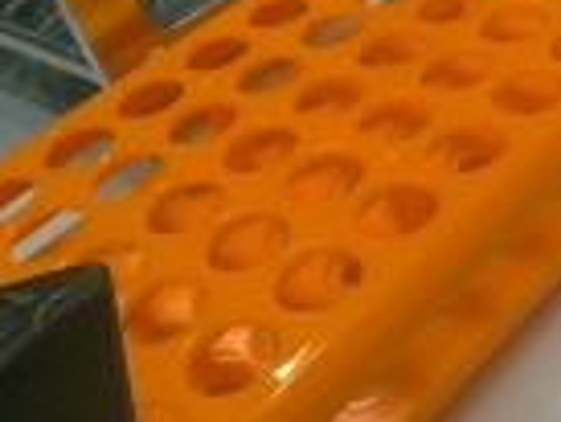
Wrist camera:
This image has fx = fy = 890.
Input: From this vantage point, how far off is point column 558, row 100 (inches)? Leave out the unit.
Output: 7.9
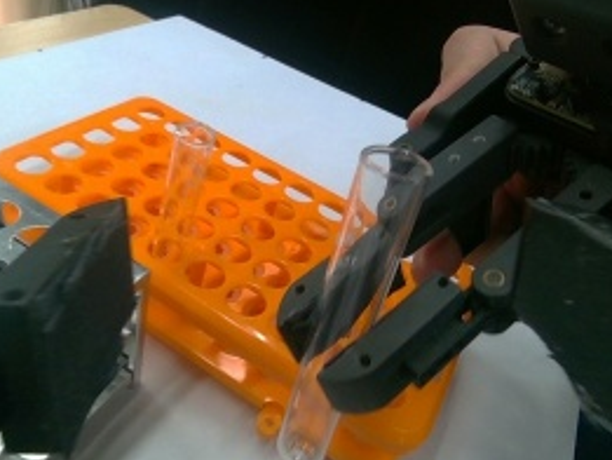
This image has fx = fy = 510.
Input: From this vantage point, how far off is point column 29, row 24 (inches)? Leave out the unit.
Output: 20.6
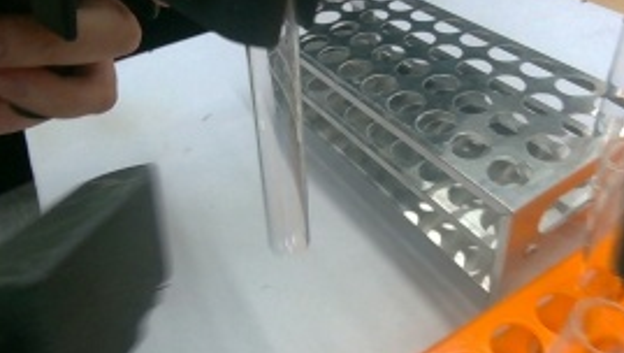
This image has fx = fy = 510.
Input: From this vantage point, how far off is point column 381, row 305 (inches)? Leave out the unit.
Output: 10.0
